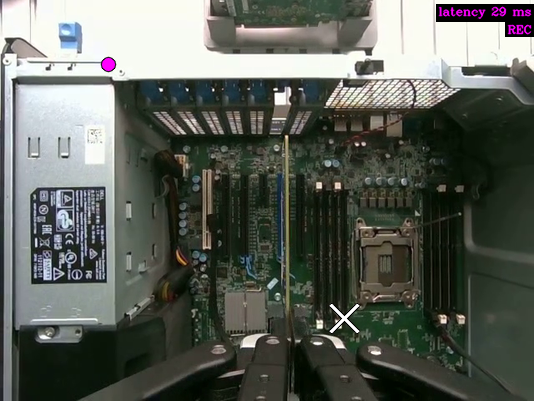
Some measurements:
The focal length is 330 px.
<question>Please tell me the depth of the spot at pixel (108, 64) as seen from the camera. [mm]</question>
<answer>218 millimetres</answer>
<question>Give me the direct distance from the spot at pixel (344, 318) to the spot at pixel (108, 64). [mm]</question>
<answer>324 millimetres</answer>
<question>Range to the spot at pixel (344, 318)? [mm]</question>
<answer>359 millimetres</answer>
